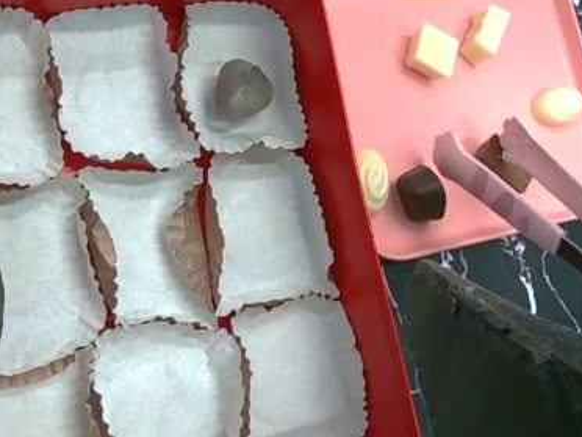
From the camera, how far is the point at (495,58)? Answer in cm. 46.3 cm.
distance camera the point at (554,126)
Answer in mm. 471 mm.
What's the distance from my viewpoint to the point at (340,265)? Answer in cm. 35.4 cm.
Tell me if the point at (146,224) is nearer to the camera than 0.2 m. No.
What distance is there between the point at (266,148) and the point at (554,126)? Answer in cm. 22.4 cm.
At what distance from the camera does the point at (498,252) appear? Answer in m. 0.441 m.
